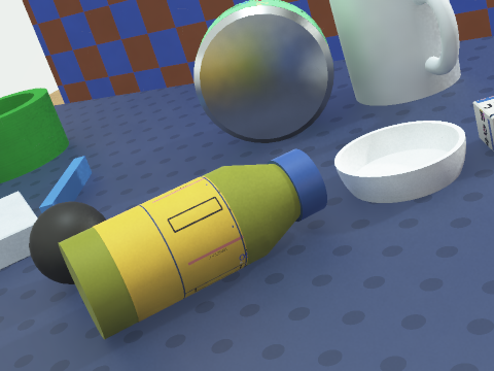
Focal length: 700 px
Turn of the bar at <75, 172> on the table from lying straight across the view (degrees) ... 88
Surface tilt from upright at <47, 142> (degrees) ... 0
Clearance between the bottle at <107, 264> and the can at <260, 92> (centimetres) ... 11
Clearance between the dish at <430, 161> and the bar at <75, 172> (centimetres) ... 18
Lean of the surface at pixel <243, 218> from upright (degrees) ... 17
